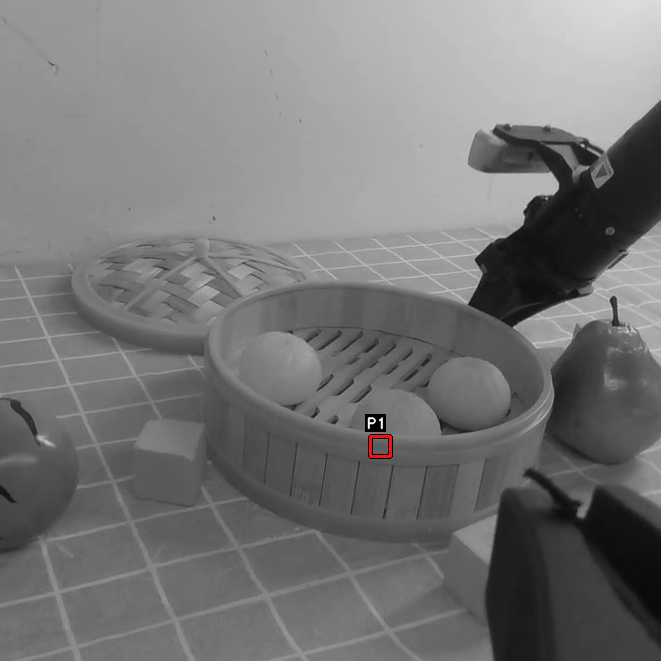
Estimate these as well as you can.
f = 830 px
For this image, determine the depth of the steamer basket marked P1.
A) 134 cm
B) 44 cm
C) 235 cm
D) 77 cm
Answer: B) 44 cm
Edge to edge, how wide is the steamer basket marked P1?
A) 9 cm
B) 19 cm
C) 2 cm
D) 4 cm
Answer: B) 19 cm
